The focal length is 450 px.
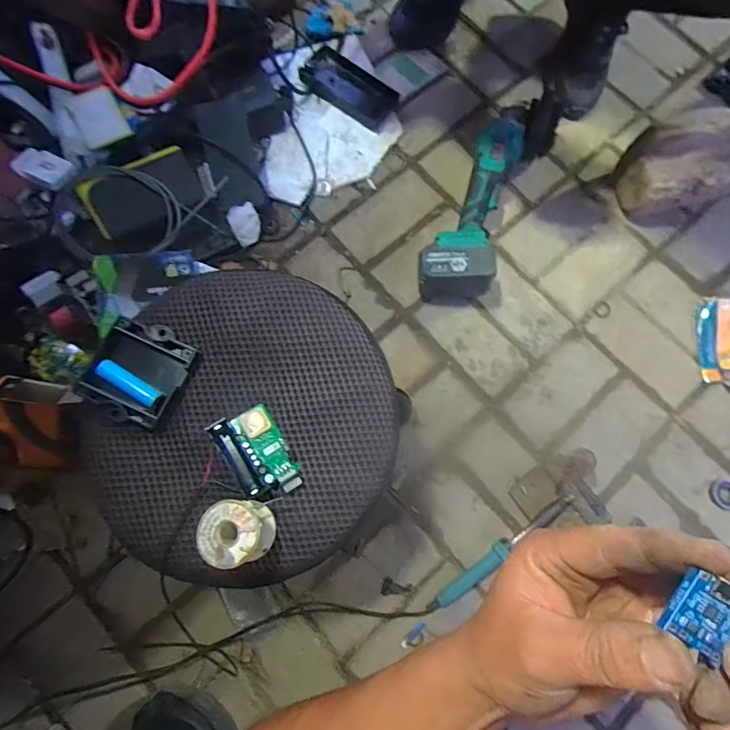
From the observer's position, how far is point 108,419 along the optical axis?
448 mm

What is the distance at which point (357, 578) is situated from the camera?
62.0 cm

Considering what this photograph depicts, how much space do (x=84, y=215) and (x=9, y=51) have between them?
24.0 centimetres

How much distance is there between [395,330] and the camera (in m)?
0.71

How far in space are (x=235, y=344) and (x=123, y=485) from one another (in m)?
0.17

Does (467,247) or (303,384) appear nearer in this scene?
(303,384)

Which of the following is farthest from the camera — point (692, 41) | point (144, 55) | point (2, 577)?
point (692, 41)

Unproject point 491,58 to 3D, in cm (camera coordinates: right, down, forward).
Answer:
(23.7, -57.3, 83.8)

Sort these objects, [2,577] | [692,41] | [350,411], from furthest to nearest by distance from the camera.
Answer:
[692,41] → [2,577] → [350,411]

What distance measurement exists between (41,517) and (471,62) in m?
1.03

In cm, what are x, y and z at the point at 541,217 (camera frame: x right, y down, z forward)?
(30.3, -25.3, 76.8)

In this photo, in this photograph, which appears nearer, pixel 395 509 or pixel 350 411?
pixel 350 411

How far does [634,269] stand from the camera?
0.75 meters

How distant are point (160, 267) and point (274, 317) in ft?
0.89

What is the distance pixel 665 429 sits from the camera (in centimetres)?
67.9

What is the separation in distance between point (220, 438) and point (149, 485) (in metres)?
0.08

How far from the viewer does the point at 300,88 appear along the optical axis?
79.3cm

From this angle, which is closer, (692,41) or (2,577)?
(2,577)

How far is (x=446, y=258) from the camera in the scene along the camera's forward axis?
654 mm

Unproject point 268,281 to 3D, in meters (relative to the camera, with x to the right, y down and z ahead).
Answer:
(-0.105, -0.090, 0.484)

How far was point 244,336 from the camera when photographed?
18.58 inches

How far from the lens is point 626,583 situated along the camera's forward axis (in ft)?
0.67

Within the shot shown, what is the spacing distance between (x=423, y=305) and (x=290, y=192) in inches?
11.59
